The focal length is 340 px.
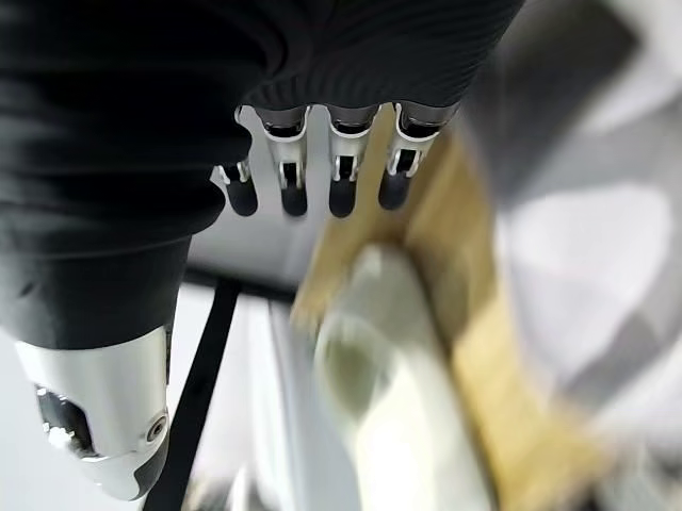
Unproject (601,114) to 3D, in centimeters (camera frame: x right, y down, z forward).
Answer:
(10.6, -6.0, 12.8)

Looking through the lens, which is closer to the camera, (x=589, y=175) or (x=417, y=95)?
(x=417, y=95)

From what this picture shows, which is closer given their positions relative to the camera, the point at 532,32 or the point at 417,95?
the point at 417,95

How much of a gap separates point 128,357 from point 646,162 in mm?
176

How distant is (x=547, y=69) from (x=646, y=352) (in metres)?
0.115

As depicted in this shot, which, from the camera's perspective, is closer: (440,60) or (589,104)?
(440,60)

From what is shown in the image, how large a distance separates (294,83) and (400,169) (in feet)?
0.247

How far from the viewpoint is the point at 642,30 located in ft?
0.377

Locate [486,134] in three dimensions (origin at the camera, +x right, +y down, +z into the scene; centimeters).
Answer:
(7.6, -6.5, 15.9)

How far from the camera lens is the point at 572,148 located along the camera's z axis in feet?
0.444

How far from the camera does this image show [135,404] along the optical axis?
77 mm

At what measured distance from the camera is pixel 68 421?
0.072 m

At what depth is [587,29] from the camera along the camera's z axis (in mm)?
123

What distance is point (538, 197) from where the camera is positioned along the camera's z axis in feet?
0.475

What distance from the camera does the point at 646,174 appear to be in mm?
122

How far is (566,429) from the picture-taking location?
0.547 ft

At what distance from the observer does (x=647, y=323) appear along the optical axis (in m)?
0.123

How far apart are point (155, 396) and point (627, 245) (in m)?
0.167

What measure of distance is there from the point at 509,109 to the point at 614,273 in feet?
0.265

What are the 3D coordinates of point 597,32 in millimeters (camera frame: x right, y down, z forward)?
(100, -88, 122)

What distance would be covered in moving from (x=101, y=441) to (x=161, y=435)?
15 millimetres

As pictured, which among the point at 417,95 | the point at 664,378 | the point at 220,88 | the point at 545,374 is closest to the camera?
the point at 220,88

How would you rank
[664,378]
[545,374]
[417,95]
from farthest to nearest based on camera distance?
[545,374]
[664,378]
[417,95]
